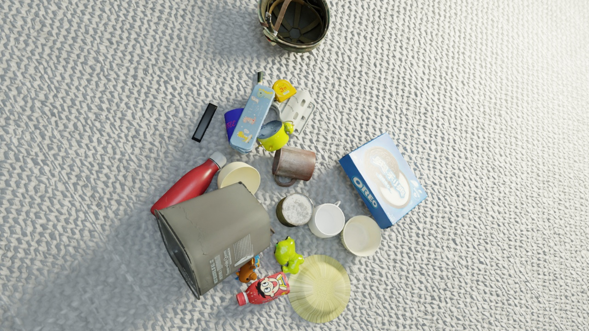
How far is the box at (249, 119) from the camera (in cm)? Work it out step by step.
Endpoints: (266, 86), (237, 151)
Physical span: about 19.1 cm
Span in pixels = sqrt((266 - 237)^2 + (151 - 86)^2) = 71 px
Focal length: about 420 px
Depth = focal length * physical span / span in pixels = 420 * 19.1 / 71 = 113.0 cm
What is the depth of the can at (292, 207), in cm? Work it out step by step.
Endpoints: (276, 209), (313, 209)
Physical span: about 10.4 cm
Span in pixels = 313 - 276 = 37 px
Depth = focal length * physical span / span in pixels = 420 * 10.4 / 37 = 118.1 cm
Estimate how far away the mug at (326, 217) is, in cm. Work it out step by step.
Endpoints: (326, 203), (326, 238)
Physical span: about 9.8 cm
Span in pixels = 238 - 203 = 35 px
Depth = focal length * physical span / span in pixels = 420 * 9.8 / 35 = 117.6 cm
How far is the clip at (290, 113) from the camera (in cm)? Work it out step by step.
Endpoints: (272, 102), (302, 131)
Physical span: about 12.3 cm
Span in pixels = sqrt((302 - 272)^2 + (131 - 102)^2) = 42 px
Depth = focal length * physical span / span in pixels = 420 * 12.3 / 42 = 123.0 cm
